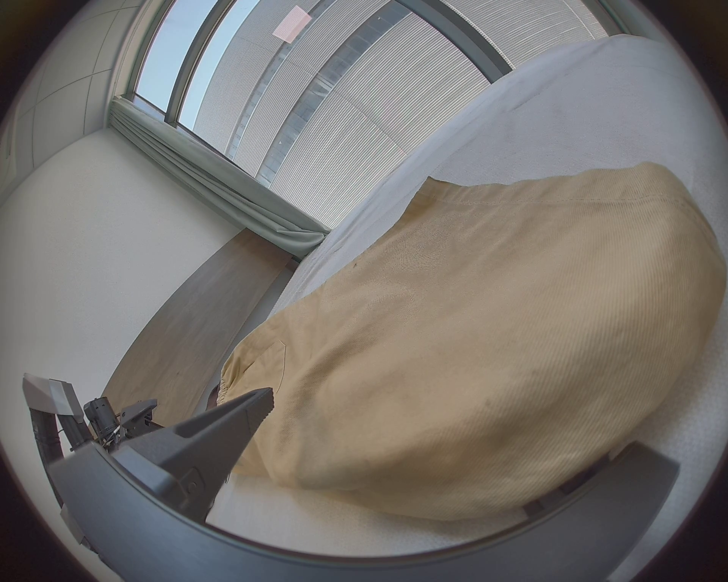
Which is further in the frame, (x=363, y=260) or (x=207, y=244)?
(x=207, y=244)

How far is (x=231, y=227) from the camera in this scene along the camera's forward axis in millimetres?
1124

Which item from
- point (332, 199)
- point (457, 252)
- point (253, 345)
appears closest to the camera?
point (457, 252)

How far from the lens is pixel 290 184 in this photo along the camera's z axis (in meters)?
1.179

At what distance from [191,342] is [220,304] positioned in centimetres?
24.6

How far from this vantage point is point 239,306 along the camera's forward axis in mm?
925

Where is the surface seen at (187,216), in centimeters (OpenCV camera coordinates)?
(-111.3, -48.1, 94.2)

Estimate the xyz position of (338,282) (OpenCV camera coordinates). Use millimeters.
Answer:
(-26, -11, 221)

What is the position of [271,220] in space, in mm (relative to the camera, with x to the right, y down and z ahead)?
(-545, -431, 1075)

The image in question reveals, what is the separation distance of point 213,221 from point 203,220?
6.6cm

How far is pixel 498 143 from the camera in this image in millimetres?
162

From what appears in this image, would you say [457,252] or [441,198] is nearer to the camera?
[457,252]

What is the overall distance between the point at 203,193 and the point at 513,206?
1.489 metres

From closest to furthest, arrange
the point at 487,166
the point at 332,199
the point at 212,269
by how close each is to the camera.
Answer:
the point at 487,166
the point at 212,269
the point at 332,199

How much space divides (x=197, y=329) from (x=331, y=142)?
3.889 feet

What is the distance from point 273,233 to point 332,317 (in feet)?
3.735

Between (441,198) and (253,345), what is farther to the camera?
(253,345)

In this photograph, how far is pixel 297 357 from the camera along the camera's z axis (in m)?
0.196

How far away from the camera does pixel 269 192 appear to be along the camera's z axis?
1000 mm

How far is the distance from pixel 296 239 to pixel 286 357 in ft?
3.453

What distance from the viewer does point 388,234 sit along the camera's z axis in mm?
228

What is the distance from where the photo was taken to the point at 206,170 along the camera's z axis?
2.832 feet

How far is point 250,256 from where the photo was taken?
1.105m
